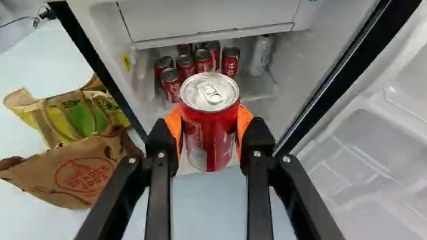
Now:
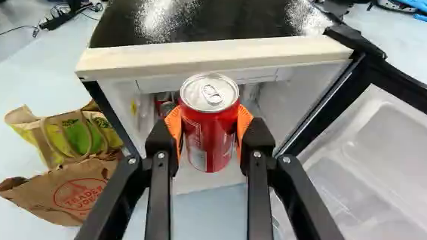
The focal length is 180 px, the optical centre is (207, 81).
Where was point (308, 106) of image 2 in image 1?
[335, 52]
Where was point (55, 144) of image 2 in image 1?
[57, 127]
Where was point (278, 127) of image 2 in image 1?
[296, 89]
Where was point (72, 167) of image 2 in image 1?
[72, 145]
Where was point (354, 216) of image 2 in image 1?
[396, 180]
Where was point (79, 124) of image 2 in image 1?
[81, 105]
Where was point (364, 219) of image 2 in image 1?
[410, 181]
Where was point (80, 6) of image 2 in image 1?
out of view
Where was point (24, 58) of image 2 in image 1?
[26, 48]
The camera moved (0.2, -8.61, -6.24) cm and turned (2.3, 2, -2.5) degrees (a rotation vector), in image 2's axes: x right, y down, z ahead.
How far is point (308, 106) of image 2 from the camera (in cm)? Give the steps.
Same point in image 1: (335, 52)
Lens distortion: small
Without the rotation = (335, 52) rotated by (-2.3, -2, 2.5) degrees = (326, 65)
Shift in y = 65 - 106 = -41 px
Pixels from centre = 65 - 81 = -16 px
Depth = (focal length · move down - pixels from centre · move ahead) / shift = (180 · (-8.61) - (-16) · (-6.24)) / (-41) = (-1549.8 - 99.84) / (-41) = -1649.64 / (-41) = 40.2 cm
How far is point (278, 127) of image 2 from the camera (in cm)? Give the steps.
Same point in image 1: (296, 89)
Lens distortion: small
Without the rotation = (296, 89) rotated by (-2.3, -2, 2.5) degrees = (288, 100)
Shift in y = 100 - 127 = -27 px
Pixels from centre = 100 - 81 = 19 px
Depth = (focal length · move down - pixels from centre · move ahead) / shift = (180 · (-8.61) - 19 · (-6.24)) / (-27) = (-1549.8 - (-118.56)) / (-27) = -1431.24 / (-27) = 53.0 cm
